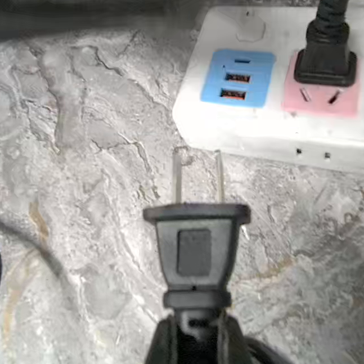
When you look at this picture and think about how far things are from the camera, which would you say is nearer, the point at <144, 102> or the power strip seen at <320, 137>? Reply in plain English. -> the power strip seen at <320, 137>
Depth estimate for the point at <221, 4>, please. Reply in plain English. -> Looks like 10 inches.
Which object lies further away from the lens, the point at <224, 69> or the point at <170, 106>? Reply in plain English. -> The point at <170, 106> is further.
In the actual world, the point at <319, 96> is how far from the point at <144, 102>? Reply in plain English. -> roughly 4 inches
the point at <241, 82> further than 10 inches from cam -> No
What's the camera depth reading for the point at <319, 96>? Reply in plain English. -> The point at <319, 96> sits about 7 inches away.
